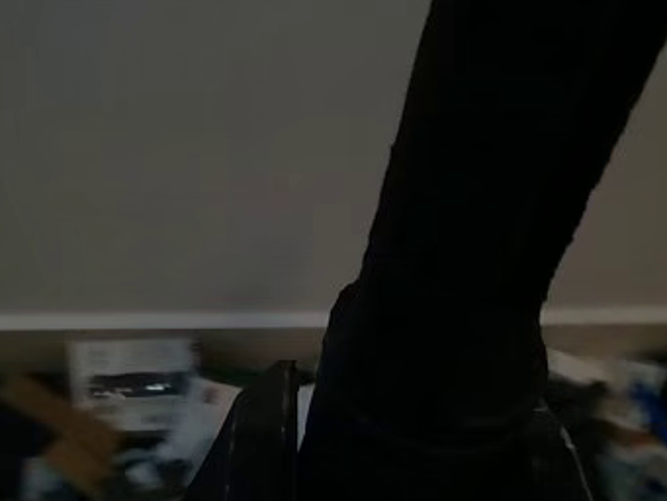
**Question:** Order the surface at (180, 421) and the black dustpan handle seen at (529, 130) by distance to the camera: which is closest?
**Answer:** The black dustpan handle seen at (529, 130).

**Question:** What distance separates the surface at (67, 318) from the camera?
**Answer:** 67.4 cm.

**Question:** how far is it the black dustpan handle seen at (529, 130) to the surface at (247, 411)
**Answer:** 5.5 cm.

**Question:** Camera-to-surface at (106, 474) range?
**Answer:** 66.3 cm.

